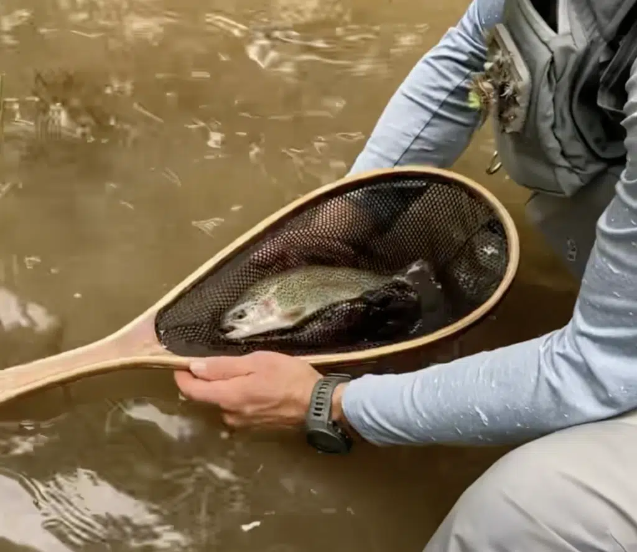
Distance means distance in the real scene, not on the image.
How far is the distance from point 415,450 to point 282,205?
1.53 feet

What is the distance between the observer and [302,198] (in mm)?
1045

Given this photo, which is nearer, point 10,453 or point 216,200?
point 10,453

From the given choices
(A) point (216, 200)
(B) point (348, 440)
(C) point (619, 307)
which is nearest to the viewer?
(C) point (619, 307)

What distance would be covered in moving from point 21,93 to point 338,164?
1.89ft

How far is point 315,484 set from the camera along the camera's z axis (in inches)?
40.1

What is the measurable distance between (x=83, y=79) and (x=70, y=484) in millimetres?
758

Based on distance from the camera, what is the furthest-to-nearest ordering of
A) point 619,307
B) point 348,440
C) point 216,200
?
point 216,200 → point 348,440 → point 619,307

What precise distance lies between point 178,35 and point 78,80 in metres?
0.23

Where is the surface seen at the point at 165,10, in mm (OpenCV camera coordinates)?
(-308, -532, 1547)

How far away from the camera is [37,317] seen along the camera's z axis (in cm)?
111

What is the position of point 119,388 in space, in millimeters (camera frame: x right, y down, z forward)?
(-268, 151, 1040)

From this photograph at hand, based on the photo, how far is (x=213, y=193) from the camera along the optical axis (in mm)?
1281

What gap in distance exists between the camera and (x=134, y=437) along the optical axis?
3.34ft

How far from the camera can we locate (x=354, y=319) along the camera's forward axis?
102 centimetres

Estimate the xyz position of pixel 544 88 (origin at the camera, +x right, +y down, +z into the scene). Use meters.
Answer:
(0.23, -0.20, 0.80)

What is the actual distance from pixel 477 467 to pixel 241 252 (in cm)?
43

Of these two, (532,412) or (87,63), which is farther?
(87,63)

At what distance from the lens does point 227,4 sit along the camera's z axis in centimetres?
156

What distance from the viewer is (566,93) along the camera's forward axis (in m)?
0.80

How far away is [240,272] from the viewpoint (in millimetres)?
1024

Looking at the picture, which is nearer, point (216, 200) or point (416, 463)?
point (416, 463)

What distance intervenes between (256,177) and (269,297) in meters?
0.37
